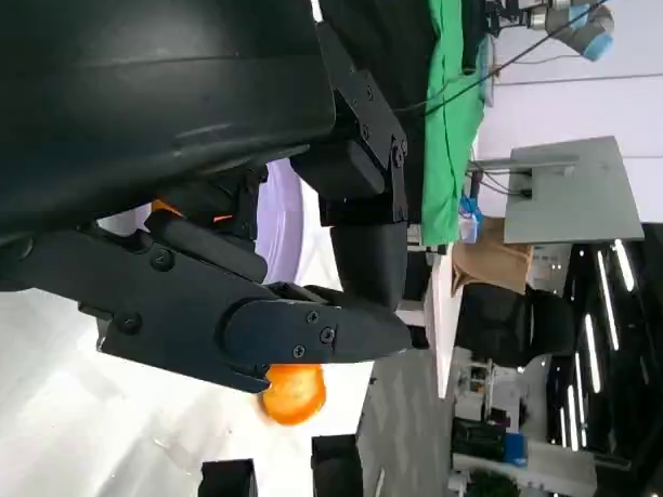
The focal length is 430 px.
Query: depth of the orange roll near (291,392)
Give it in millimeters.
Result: 388mm
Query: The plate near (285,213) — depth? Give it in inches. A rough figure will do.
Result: 16in
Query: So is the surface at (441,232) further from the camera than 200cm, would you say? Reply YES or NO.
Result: NO
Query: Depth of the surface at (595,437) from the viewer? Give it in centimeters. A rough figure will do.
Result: 546cm
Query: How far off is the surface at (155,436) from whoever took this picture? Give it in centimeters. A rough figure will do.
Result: 28cm
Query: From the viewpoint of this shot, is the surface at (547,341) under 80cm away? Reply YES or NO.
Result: NO
